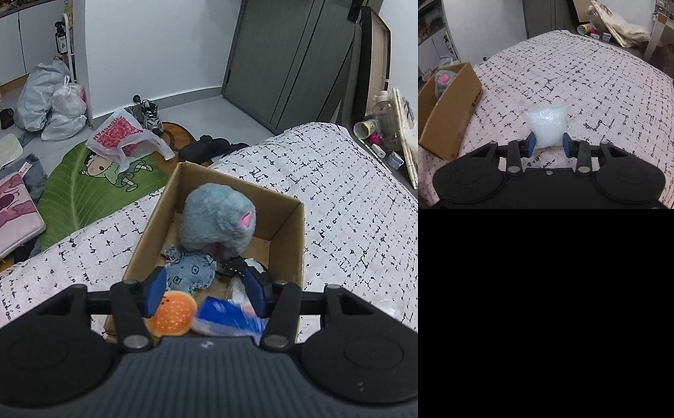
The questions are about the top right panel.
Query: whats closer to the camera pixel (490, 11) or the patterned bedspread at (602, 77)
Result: The patterned bedspread at (602, 77) is closest.
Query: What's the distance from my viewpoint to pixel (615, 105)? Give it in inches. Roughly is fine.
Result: 8 inches.
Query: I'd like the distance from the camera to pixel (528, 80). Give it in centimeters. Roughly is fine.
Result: Estimated at 28 centimeters.
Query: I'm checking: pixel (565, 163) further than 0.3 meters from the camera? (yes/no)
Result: No.
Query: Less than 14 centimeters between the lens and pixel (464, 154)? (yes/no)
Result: No.
